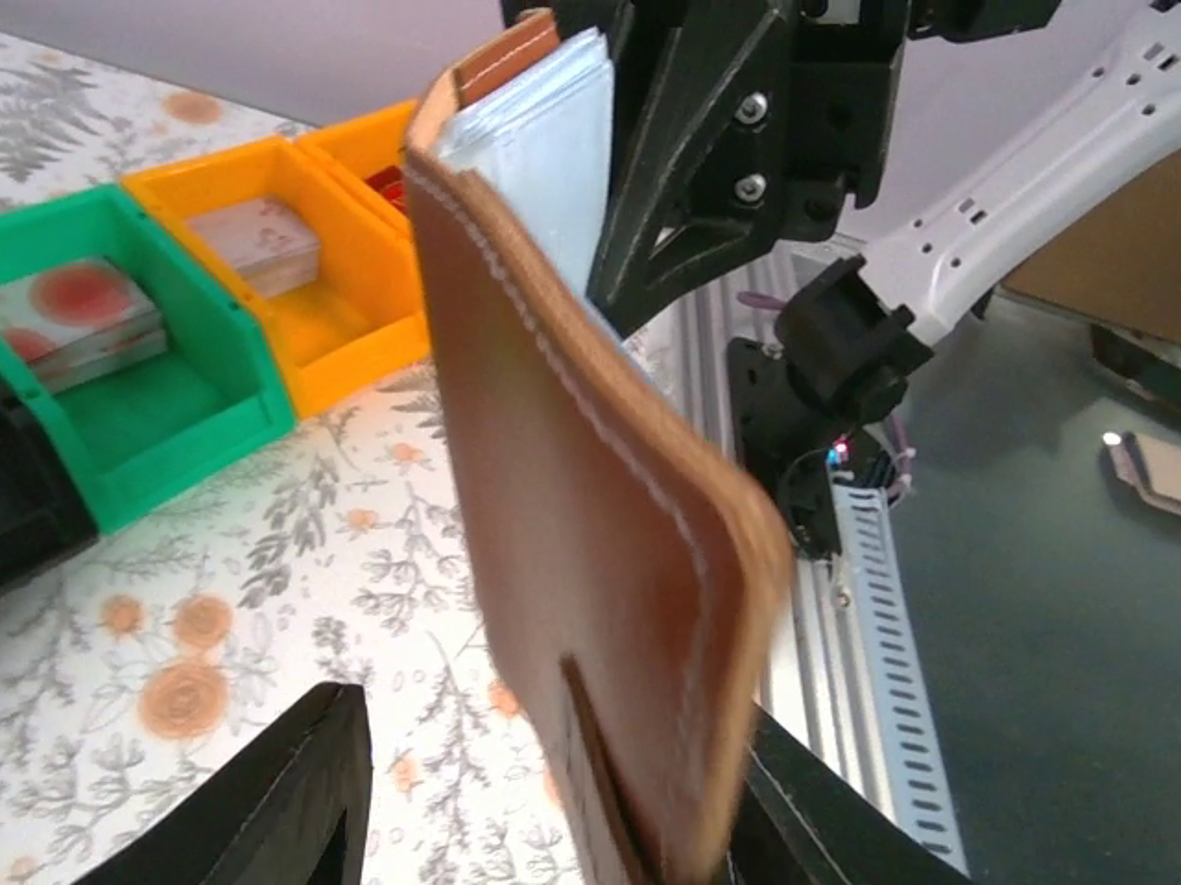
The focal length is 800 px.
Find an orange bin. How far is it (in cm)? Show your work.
Location: (368, 342)
Opposite edges: (222, 151), (391, 371)
Apparent span = √((391 − 222)² + (371 − 151)²) = 277 px
True span ≈ 18.3 cm
Distance = focal length × true span / apparent span = 800 × 18.3 / 277 = 52.9 cm
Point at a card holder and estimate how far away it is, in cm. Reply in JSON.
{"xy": [624, 530], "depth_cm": 6.1}
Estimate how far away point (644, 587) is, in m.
0.06
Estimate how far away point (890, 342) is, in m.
0.47
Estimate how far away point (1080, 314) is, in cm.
85.0
